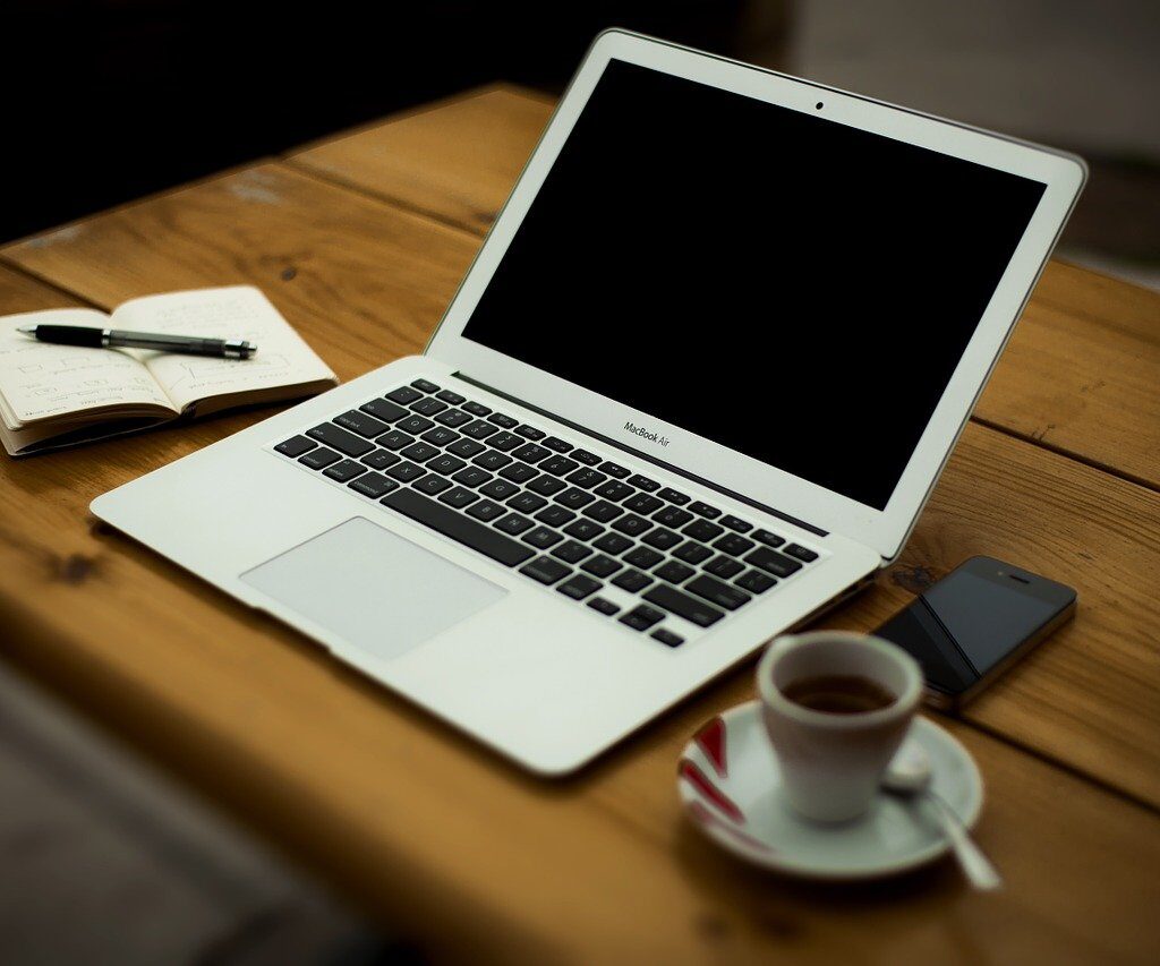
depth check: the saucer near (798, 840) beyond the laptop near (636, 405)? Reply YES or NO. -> NO
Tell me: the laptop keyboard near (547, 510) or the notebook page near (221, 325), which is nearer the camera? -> Looks like the laptop keyboard.
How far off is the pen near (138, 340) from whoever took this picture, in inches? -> Somewhere near 45.5 inches.
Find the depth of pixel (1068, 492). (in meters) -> I'd estimate 1.101 meters.
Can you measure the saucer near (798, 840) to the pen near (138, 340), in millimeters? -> Estimated: 527 millimeters.
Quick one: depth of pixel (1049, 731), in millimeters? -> Depth: 921 millimeters.
